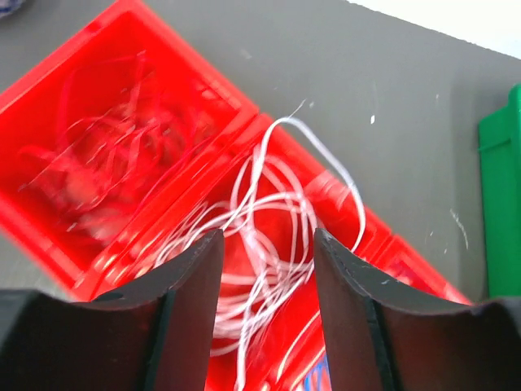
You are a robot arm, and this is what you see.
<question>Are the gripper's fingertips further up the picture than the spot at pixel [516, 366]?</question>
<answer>yes</answer>
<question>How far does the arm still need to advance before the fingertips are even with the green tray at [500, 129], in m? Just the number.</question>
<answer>0.152</answer>
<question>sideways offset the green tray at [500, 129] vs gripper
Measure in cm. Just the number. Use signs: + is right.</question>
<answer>+21.3</answer>
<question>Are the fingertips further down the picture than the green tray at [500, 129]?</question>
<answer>yes</answer>
